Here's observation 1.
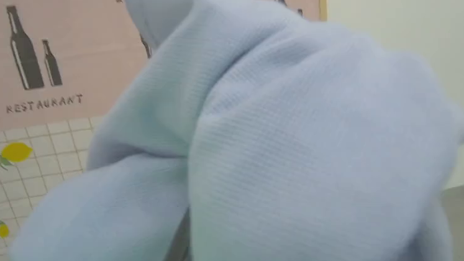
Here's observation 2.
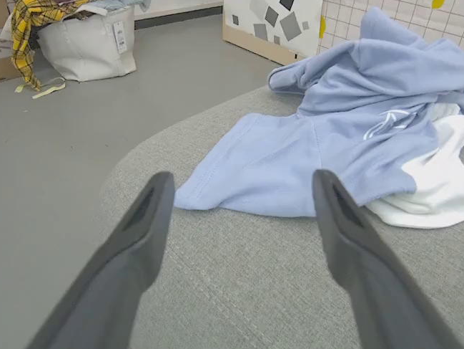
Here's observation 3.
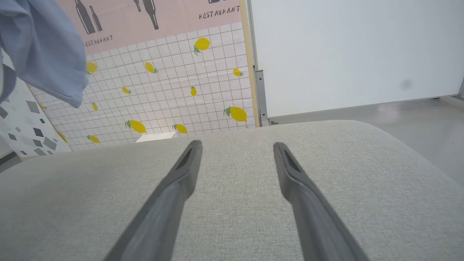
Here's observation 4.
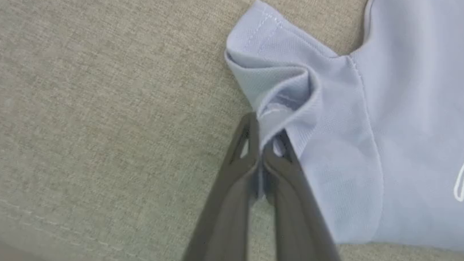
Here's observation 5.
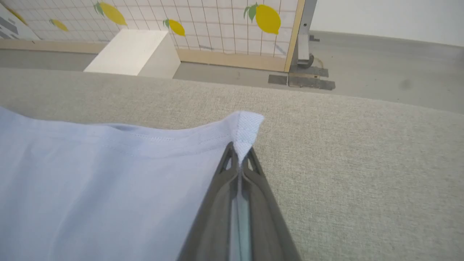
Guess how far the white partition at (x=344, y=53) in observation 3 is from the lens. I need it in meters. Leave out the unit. 0.946
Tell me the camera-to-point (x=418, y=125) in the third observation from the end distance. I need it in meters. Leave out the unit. 0.904
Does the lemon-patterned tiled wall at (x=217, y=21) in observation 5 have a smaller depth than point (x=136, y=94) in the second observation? Yes
